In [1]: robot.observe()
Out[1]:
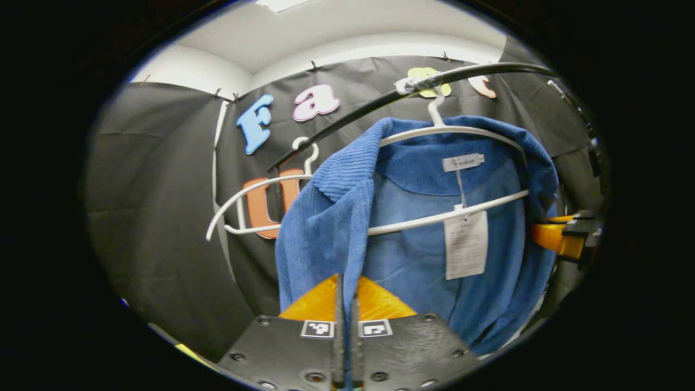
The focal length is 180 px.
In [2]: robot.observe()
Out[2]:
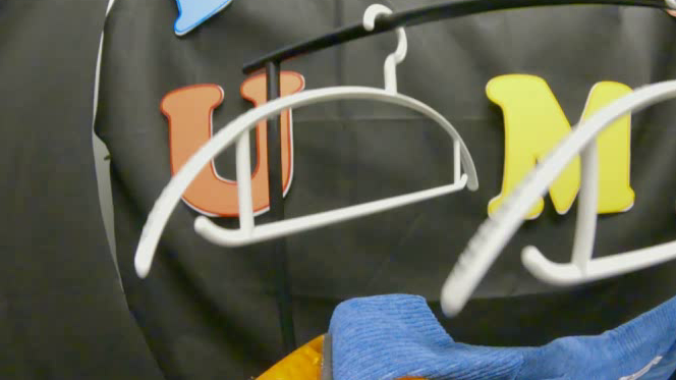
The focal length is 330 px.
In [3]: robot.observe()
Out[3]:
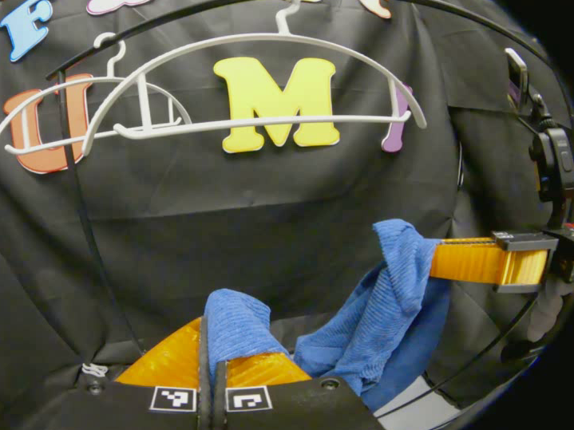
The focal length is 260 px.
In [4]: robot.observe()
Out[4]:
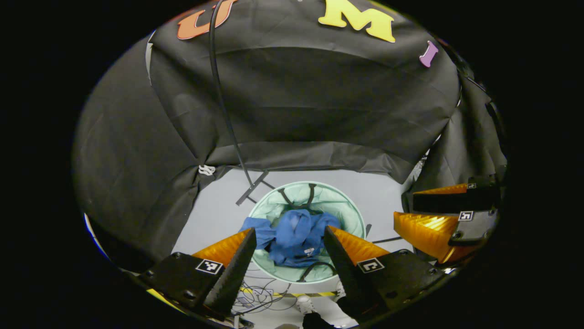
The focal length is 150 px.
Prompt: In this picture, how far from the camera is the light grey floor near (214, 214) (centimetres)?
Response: The camera sees the light grey floor near (214, 214) at a depth of 36.8 centimetres.

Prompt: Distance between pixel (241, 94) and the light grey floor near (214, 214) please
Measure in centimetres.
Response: The 3D distance between pixel (241, 94) and the light grey floor near (214, 214) comes to 36.7 centimetres.

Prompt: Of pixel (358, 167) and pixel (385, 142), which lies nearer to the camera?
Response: Of pixel (358, 167) and pixel (385, 142), the lower depth value goes to pixel (385, 142).

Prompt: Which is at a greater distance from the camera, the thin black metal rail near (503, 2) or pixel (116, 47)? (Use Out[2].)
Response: Between the thin black metal rail near (503, 2) and pixel (116, 47), the greater distance from the camera belongs to pixel (116, 47).

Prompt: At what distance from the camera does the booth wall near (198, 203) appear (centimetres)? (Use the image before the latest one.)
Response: The image puts the booth wall near (198, 203) at a depth of 65.8 centimetres.

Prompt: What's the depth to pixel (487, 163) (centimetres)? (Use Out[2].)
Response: The distance from the camera to pixel (487, 163) is 53.8 centimetres.

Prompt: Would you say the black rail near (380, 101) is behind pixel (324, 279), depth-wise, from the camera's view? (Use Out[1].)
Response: yes

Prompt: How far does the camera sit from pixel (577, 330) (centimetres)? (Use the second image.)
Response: The distance from the camera to pixel (577, 330) is 52.2 centimetres.

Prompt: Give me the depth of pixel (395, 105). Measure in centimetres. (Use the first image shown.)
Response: The estimated depth of pixel (395, 105) from the camera is 59.0 centimetres.

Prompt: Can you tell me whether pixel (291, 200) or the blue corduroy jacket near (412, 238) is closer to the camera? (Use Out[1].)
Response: Of pixel (291, 200) and the blue corduroy jacket near (412, 238), the one in front from the camera's view is the blue corduroy jacket near (412, 238).

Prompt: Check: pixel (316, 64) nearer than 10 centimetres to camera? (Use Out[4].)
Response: no

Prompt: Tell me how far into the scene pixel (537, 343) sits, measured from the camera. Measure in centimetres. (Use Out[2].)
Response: Pixel (537, 343) is at a depth of 54.6 centimetres.

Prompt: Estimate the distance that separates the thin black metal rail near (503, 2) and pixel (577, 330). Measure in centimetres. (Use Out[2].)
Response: The Euclidean distance from the thin black metal rail near (503, 2) to pixel (577, 330) measures 75.3 centimetres.

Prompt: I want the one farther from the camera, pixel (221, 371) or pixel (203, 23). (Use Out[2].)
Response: Of pixel (221, 371) and pixel (203, 23), the more remote from the camera is pixel (221, 371).

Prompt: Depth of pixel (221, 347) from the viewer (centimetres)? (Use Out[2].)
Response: Looking through the camera, pixel (221, 347) is about 66.7 centimetres away.

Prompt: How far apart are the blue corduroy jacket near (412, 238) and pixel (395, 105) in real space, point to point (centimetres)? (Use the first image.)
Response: The blue corduroy jacket near (412, 238) and pixel (395, 105) sit about 65.8 centimetres from each other.

